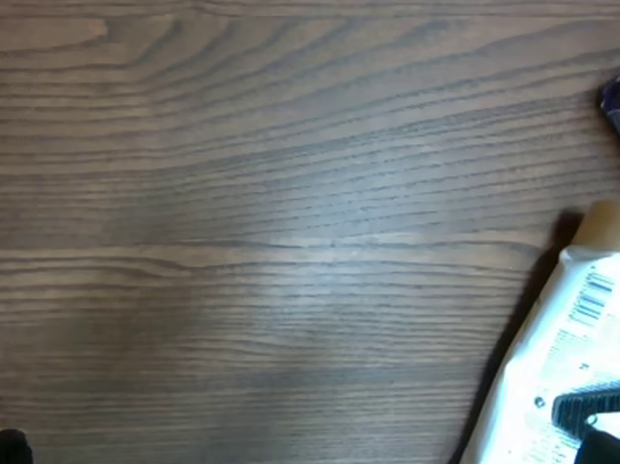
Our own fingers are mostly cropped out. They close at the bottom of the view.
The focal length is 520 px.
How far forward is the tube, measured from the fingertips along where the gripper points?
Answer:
151 millimetres.
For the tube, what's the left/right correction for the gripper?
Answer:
Right by 148 millimetres.
